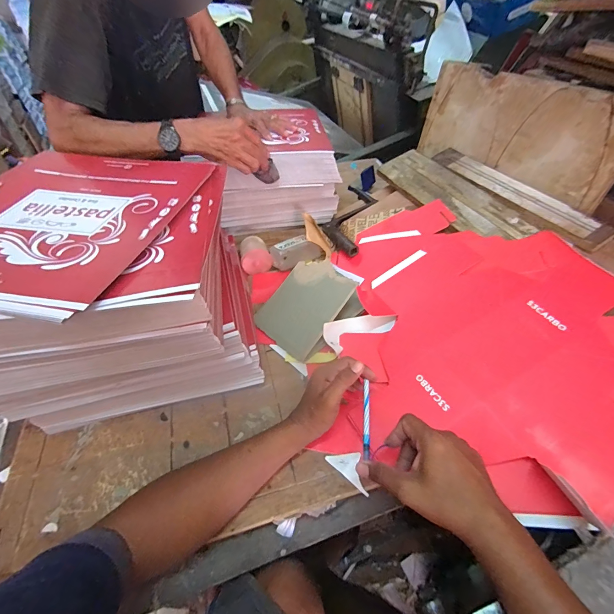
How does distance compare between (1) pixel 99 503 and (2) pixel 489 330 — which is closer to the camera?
(1) pixel 99 503

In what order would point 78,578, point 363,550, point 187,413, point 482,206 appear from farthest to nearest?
point 363,550 > point 482,206 > point 187,413 > point 78,578

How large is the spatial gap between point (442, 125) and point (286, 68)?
6.916 feet

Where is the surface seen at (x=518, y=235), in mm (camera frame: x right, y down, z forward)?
(396, -133, 605)

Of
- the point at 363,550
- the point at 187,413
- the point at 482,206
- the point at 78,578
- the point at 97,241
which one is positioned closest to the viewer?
the point at 78,578

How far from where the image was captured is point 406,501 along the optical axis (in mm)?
322

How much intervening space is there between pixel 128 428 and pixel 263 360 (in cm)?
22.6

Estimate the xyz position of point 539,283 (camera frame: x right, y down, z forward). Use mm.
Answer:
(387, -39, 537)

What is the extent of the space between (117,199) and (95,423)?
0.337 meters

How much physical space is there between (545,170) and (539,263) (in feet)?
0.789

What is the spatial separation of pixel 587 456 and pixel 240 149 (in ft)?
2.330

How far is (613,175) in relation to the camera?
576 mm

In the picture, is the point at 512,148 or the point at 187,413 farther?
the point at 512,148

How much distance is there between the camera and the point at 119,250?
38.1cm

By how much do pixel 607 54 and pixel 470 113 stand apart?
24.0cm

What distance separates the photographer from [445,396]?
1.560 ft

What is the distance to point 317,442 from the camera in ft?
1.527

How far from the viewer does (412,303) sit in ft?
1.917

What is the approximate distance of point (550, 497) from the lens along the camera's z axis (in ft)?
1.317

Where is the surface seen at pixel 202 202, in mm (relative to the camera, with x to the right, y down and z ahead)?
(-152, -152, 471)

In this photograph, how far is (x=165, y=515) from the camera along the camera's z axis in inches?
13.67

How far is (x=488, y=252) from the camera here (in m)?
0.599

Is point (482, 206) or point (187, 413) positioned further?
point (482, 206)
